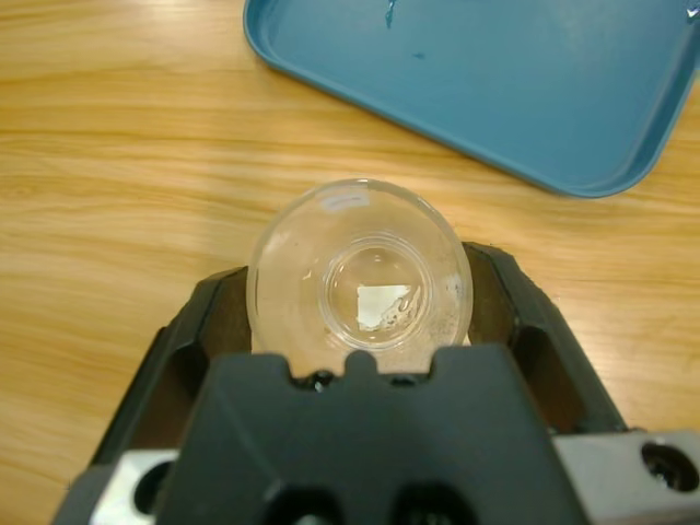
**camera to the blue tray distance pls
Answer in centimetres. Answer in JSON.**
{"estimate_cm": 17.1}

